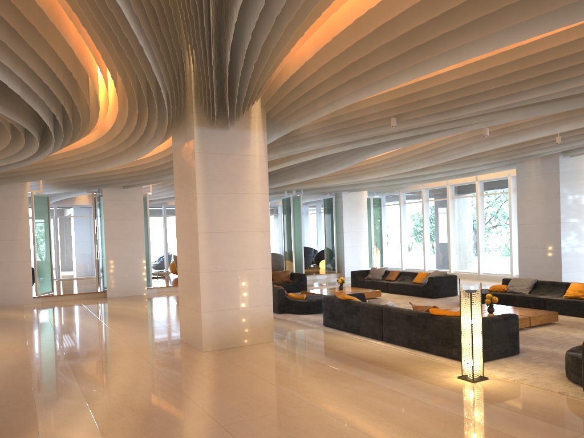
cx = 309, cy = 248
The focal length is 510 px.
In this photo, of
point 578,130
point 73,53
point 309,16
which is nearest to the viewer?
point 309,16

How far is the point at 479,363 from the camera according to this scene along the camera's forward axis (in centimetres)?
595

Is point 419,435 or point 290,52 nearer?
point 419,435

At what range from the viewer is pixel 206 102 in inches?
304

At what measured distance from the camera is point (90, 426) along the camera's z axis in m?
4.88

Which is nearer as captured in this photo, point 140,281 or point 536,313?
point 536,313

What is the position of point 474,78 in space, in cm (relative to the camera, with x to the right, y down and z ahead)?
(223, -230, 685)

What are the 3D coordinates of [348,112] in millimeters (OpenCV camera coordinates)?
(665, -2306, 8568)

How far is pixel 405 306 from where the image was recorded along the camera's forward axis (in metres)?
12.0

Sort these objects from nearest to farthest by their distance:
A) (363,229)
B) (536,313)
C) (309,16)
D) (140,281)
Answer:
(309,16)
(536,313)
(140,281)
(363,229)

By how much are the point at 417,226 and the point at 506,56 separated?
1477cm

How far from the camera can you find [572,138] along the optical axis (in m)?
10.7

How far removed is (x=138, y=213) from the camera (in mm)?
16709

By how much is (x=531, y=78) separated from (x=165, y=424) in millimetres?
6027

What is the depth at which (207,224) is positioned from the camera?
26.2 ft

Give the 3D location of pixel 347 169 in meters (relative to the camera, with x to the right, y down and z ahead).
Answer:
(1.21, -2.50, 16.12)

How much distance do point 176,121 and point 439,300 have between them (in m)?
7.82

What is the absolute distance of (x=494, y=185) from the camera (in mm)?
17414

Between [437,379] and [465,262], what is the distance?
13.4 metres

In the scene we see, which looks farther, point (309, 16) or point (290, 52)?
point (290, 52)

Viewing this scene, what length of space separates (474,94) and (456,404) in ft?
14.4

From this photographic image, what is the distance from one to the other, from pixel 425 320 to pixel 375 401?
2271 mm

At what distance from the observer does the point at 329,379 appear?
6199mm
